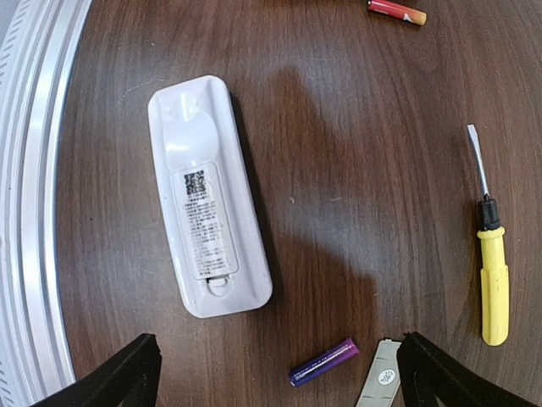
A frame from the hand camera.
<question>What distance is the surface at (x=116, y=22) from the camera at, in inches? Tell me briefly.</question>
<answer>The camera depth at the surface at (x=116, y=22) is 6.9 inches.</answer>
<question>Let me know the depth of the surface at (x=483, y=94). Report lengths in inches. Answer in a sentence.</question>
<answer>Along the camera's viewing axis, the surface at (x=483, y=94) is 6.4 inches out.</answer>
<question>Check whether the distance from the camera to the surface at (x=124, y=100) is below 5 inches. (Y/N)</question>
<answer>N</answer>
